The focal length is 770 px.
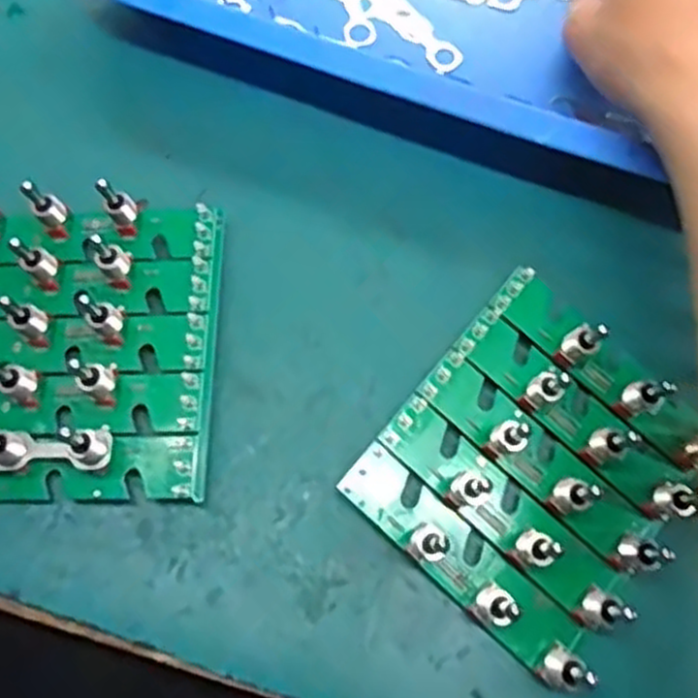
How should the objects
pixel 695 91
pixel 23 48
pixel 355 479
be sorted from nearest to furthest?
1. pixel 695 91
2. pixel 355 479
3. pixel 23 48

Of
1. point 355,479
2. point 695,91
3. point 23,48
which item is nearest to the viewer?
point 695,91

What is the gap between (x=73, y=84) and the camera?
15.55 inches

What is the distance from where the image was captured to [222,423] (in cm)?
33.2

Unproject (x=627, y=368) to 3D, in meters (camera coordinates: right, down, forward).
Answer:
(0.121, 0.007, 0.339)

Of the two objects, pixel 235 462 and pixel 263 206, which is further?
pixel 263 206

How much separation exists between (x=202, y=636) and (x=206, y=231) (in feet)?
0.54

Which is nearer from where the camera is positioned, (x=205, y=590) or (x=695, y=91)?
(x=695, y=91)

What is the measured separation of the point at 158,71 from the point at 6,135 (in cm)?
8.6

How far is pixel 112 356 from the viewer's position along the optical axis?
0.33m

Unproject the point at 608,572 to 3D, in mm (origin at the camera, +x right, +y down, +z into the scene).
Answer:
(102, 86, 319)

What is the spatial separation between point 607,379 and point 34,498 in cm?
24.1

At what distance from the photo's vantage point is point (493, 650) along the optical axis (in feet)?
1.03

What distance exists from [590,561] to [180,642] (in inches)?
6.38

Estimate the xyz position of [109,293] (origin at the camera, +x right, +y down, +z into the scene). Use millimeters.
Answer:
(-106, -26, 341)

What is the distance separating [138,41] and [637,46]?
0.25 metres

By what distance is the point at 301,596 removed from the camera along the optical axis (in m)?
0.32

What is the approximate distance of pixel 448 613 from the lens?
0.32 metres

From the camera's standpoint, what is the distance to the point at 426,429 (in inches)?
12.72

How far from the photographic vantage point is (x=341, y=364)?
0.35m

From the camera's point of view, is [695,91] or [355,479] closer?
[695,91]

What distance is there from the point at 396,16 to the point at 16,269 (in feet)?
0.75

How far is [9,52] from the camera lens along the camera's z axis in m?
0.40
